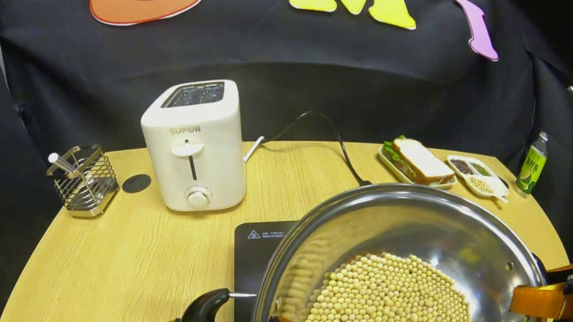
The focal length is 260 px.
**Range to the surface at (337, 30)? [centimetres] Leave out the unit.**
52.3

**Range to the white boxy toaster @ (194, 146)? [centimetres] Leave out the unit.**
27.5

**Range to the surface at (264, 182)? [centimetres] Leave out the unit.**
42.2

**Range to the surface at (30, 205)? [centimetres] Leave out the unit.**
40.8

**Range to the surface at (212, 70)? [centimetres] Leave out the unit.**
51.5

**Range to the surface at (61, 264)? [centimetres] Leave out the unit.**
21.4

